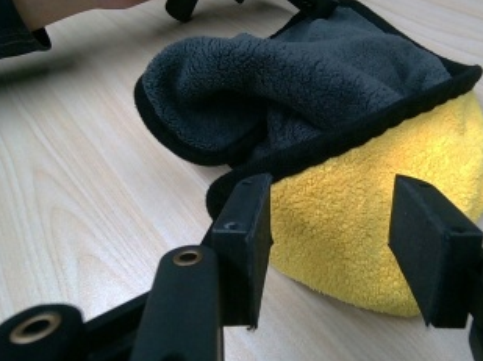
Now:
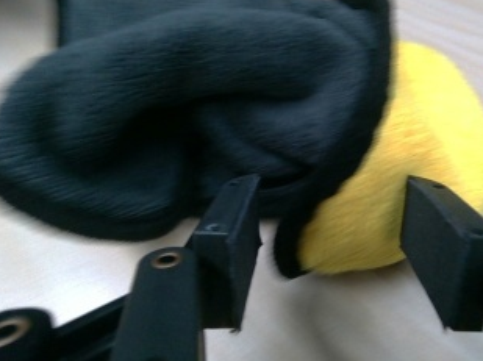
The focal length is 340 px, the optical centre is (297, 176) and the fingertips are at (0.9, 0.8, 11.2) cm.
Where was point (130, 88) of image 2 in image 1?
[216, 74]
